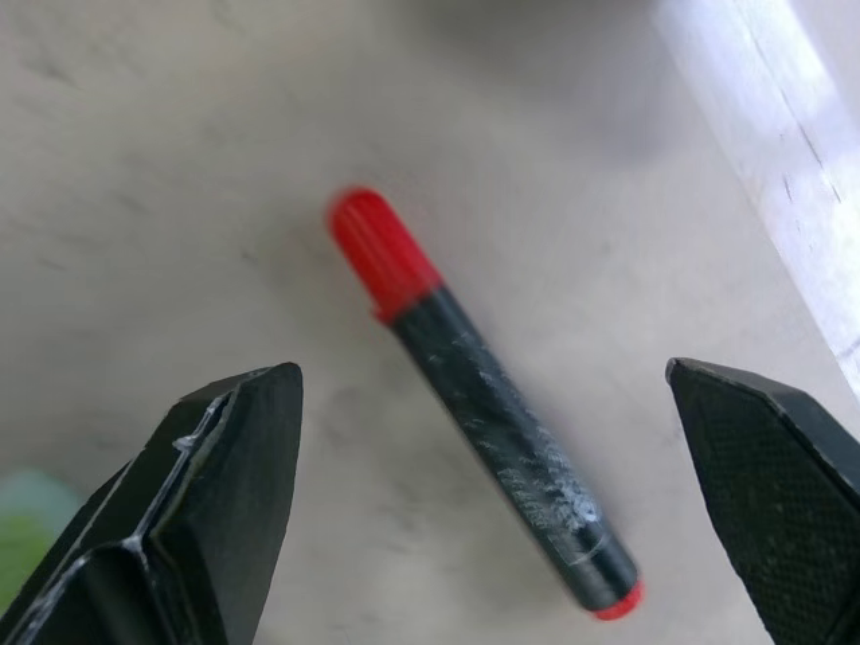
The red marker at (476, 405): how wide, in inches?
0.6in

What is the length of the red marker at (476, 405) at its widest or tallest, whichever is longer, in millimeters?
118mm

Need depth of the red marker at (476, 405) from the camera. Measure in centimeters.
11.9cm

